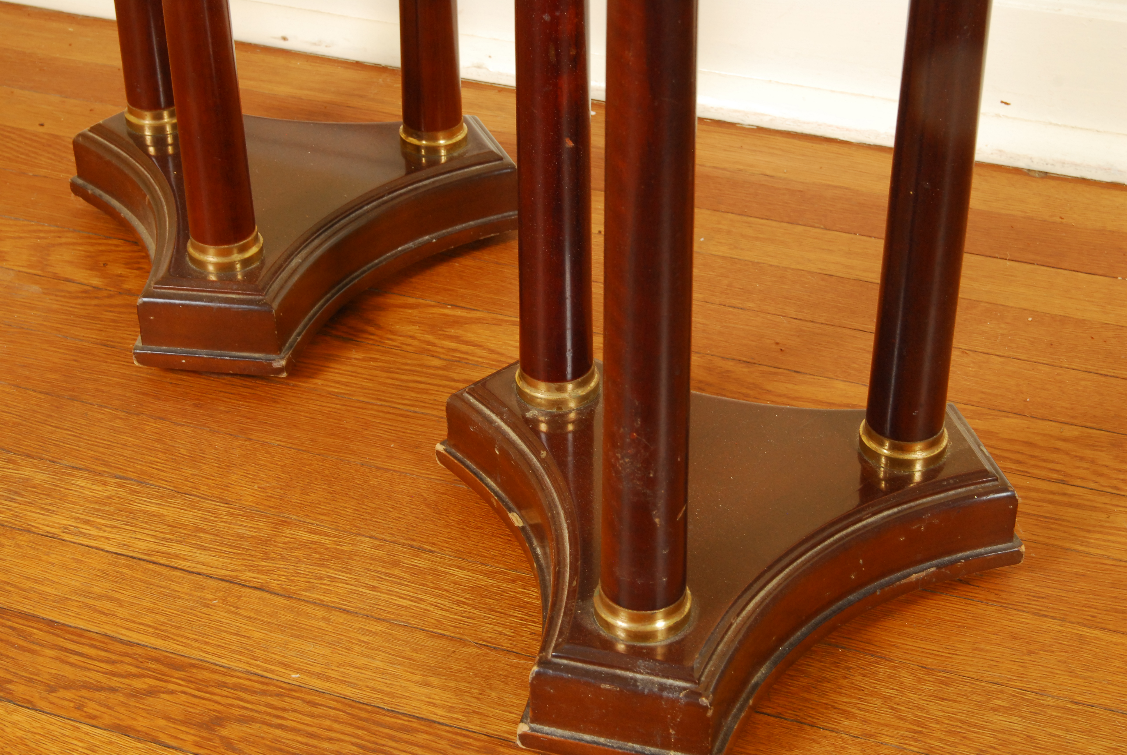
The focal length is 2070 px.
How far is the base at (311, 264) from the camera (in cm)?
132.9
